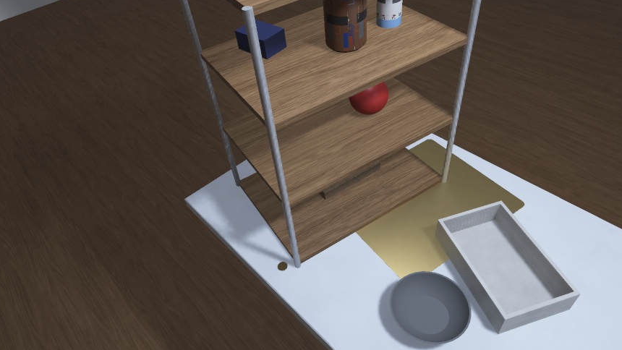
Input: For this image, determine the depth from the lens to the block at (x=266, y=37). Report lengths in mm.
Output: 693 mm
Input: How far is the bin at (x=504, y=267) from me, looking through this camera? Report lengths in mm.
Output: 776 mm
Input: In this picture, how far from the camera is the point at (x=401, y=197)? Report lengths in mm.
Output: 905 mm
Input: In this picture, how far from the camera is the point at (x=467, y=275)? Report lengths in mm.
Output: 745 mm
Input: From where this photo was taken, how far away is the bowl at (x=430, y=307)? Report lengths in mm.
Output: 733 mm
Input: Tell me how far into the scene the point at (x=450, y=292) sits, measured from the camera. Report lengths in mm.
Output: 732 mm
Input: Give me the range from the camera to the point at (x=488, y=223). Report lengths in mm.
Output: 847 mm
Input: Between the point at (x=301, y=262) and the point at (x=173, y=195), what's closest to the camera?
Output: the point at (x=301, y=262)
